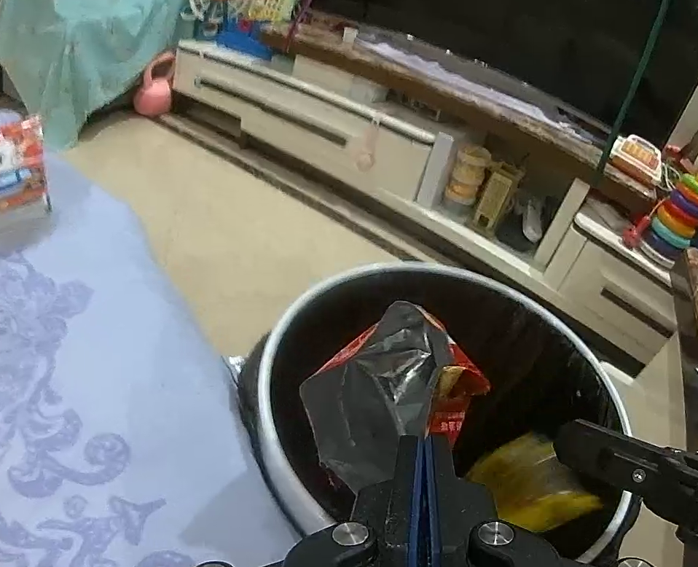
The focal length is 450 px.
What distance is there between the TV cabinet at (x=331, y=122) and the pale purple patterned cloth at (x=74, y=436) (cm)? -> 121.0cm
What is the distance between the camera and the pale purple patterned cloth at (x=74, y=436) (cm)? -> 16.6cm
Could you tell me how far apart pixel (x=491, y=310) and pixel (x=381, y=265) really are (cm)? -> 7.9cm
